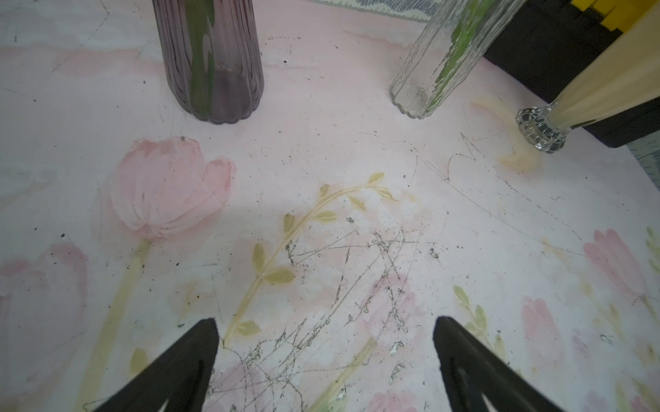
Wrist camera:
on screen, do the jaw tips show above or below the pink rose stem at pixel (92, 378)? Above
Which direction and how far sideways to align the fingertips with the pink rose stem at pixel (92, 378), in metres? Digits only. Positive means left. +0.172
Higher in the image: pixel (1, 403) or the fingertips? The fingertips
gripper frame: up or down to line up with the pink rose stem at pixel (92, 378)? down
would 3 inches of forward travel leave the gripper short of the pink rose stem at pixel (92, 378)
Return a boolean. False
